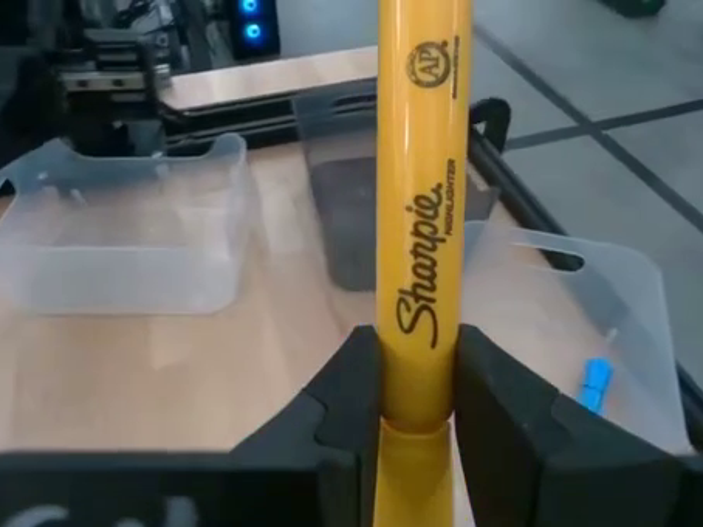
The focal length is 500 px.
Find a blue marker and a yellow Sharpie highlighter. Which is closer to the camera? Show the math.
Blue marker: at (593, 386), depth ≈ 34.1 cm
Yellow Sharpie highlighter: at (425, 25), depth ≈ 8.9 cm
Compare the depths: 8.9 < 34.1
Closer to the camera: yellow Sharpie highlighter
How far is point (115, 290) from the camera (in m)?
0.37
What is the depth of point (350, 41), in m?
2.62
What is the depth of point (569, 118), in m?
2.16
